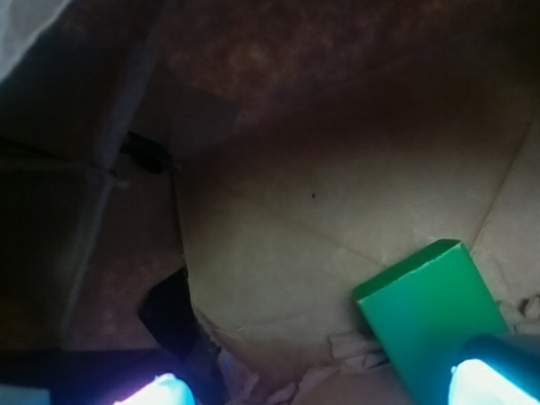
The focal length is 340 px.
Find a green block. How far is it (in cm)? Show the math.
Pixel: (429, 308)
Edge pixels: (399, 374), (500, 313)
Size in the image = sqrt((500 - 399)**2 + (374 - 313)**2) = 118 px
Real size ~ 2.9 cm
Distance = focal length * real size / size in the image = 340 * 2.9 / 118 = 8.4 cm
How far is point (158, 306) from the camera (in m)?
0.111
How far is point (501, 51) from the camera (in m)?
0.100
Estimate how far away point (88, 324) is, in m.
0.091
